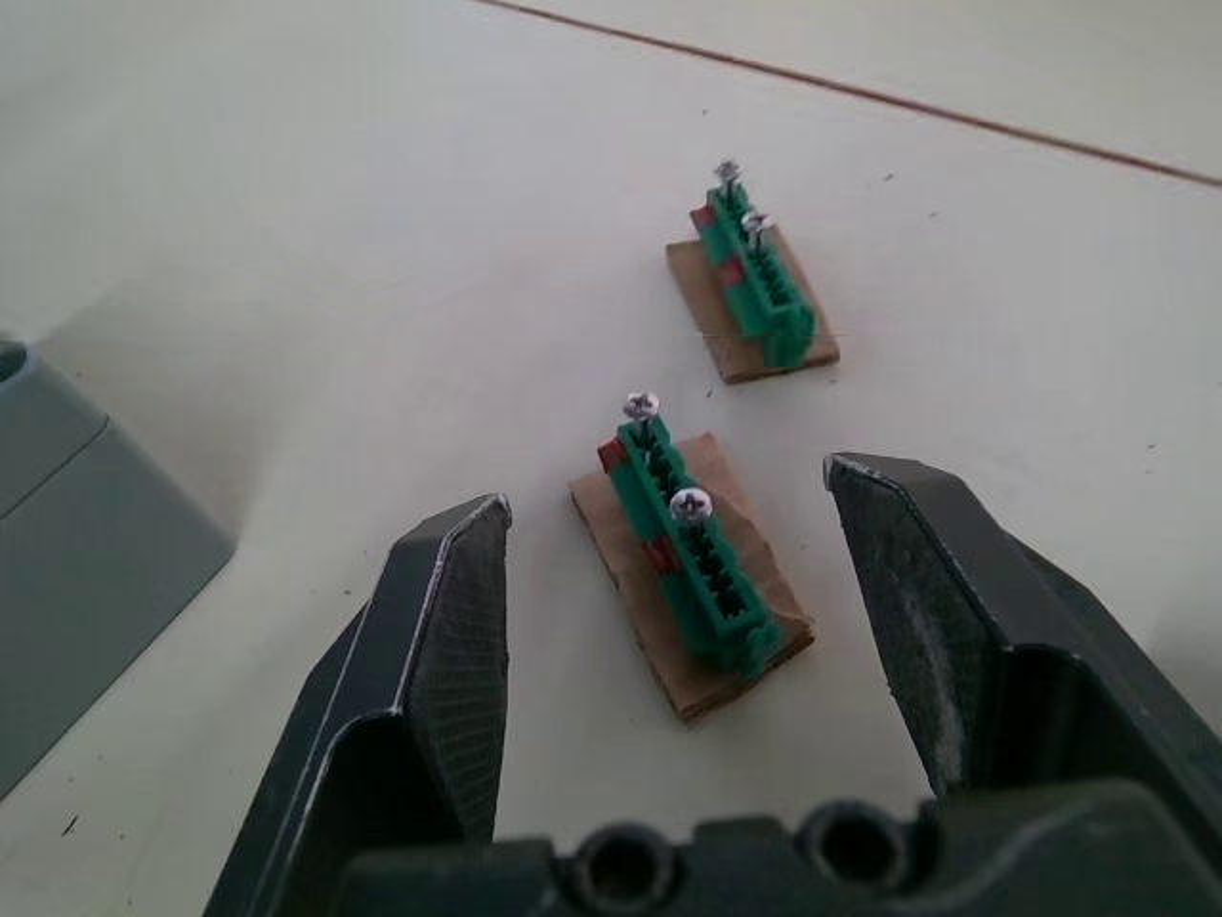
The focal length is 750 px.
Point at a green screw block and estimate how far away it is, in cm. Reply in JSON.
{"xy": [728, 629], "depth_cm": 10.4}
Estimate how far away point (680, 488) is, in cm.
11.6
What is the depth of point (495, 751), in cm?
8.8
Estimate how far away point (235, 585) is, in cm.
13.5
